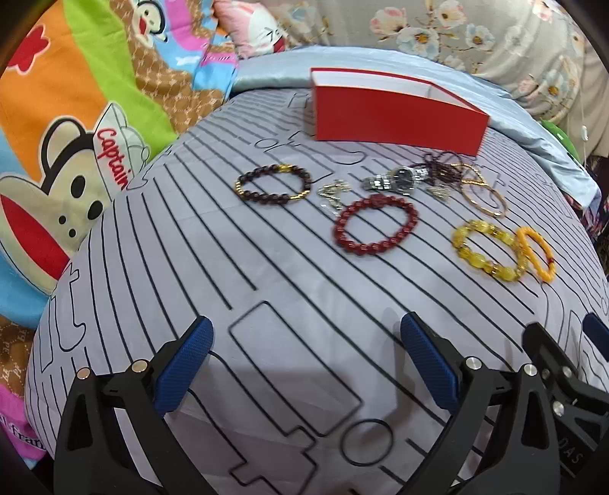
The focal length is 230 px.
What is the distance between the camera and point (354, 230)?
0.16m

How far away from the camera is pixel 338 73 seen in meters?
0.32

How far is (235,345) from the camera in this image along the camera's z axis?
4.45 inches

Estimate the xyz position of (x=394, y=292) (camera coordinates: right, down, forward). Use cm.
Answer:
(5.3, 2.7, 13.1)

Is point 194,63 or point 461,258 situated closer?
point 461,258

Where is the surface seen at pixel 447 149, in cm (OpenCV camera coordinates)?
(18.5, -12.7, 24.3)

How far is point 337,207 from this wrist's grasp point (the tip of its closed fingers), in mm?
84

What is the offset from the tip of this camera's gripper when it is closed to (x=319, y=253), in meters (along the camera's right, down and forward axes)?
(0.010, -0.031, 0.020)

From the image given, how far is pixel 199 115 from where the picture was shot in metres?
0.37

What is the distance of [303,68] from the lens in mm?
436

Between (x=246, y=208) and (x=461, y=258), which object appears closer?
(x=461, y=258)

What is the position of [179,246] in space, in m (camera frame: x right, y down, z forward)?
(-0.092, 0.000, 0.155)

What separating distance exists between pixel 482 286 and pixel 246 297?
15.9 cm

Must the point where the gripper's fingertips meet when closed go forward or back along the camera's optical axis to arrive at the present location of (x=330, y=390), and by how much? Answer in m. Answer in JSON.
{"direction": "back", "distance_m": 0.033}

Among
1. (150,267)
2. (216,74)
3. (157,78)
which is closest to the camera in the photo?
(150,267)

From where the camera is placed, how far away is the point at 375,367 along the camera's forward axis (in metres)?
0.10

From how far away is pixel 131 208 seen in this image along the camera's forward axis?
18.6 centimetres

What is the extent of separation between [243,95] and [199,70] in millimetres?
159

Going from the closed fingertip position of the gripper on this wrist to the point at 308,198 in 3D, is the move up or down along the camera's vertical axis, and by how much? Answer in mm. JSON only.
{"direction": "up", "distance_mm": 74}

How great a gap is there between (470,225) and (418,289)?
0.09 m

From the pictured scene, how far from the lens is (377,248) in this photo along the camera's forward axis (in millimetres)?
147

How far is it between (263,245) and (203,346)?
78 mm

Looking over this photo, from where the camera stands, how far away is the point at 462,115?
0.667ft

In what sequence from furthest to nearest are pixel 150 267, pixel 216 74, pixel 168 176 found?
pixel 216 74, pixel 168 176, pixel 150 267

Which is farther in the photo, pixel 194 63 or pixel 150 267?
pixel 194 63

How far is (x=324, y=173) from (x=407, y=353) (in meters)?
0.16

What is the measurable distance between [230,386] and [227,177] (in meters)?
0.18
